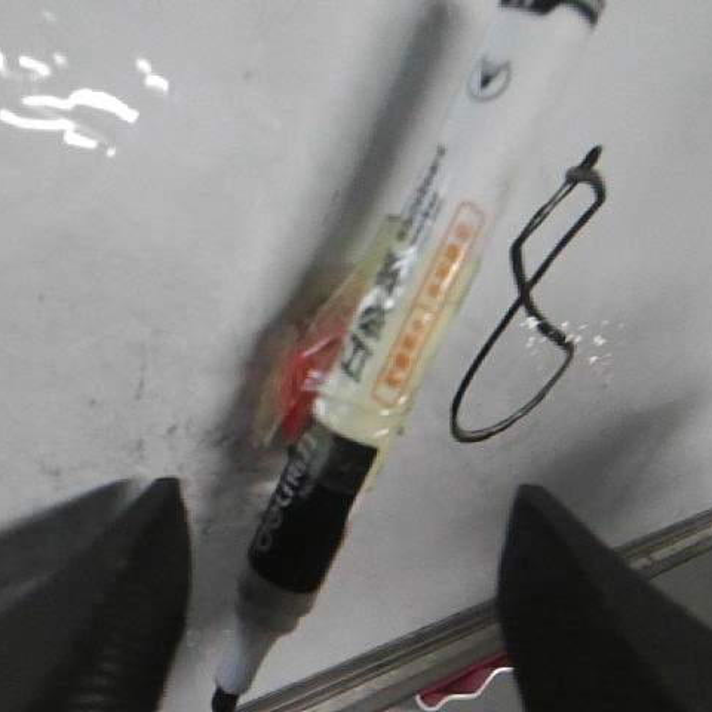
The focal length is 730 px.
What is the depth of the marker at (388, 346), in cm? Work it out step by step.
True size ≈ 1.4 cm
Opposite edges: (349, 327), (428, 365)
Size in pixels = √((428 − 349)² + (365 − 327)²) = 88 px
Depth = focal length × true size ÷ size in pixels = 730 × 1.4 ÷ 88 = 11.6 cm
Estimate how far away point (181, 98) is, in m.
0.105
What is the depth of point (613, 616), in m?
0.078
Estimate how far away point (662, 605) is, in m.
0.081
